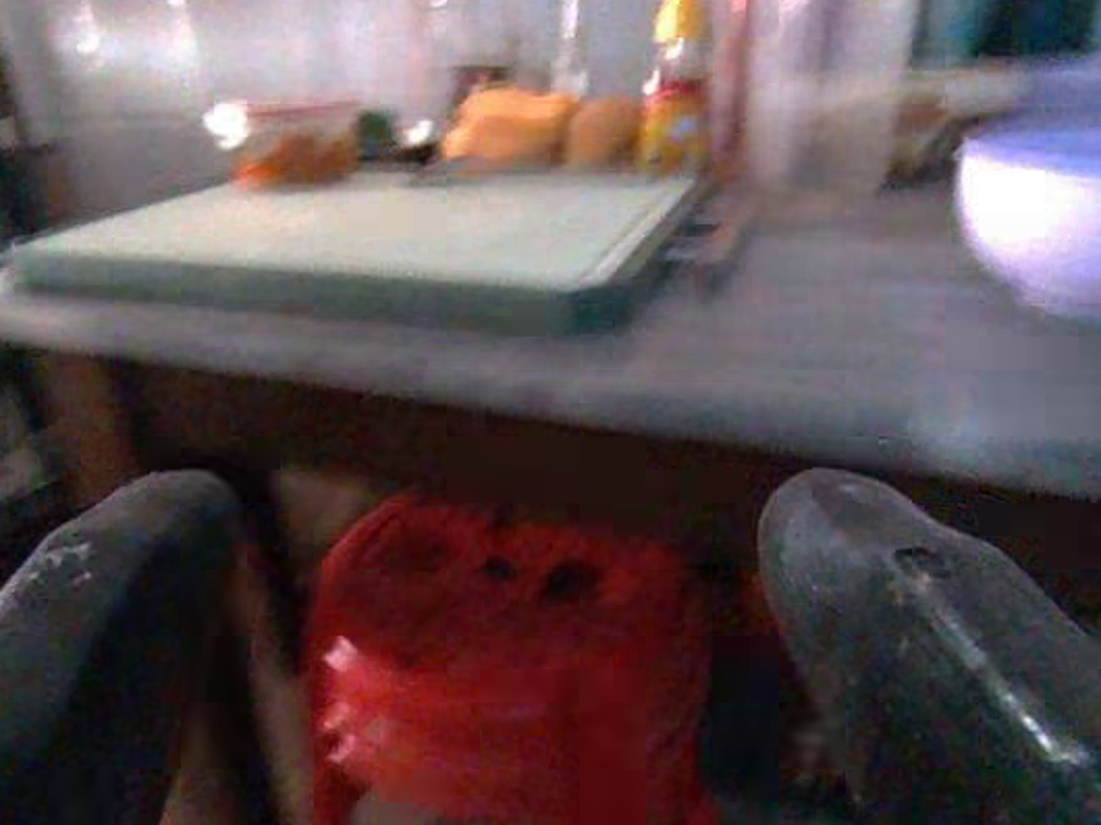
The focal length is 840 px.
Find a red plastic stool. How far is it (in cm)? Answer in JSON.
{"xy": [514, 672], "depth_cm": 53.7}
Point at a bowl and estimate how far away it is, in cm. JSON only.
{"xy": [1035, 179], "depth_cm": 32.8}
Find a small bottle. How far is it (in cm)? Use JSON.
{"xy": [676, 142], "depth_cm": 59.6}
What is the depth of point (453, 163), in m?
0.622
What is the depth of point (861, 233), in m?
0.495
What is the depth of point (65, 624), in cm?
6.5
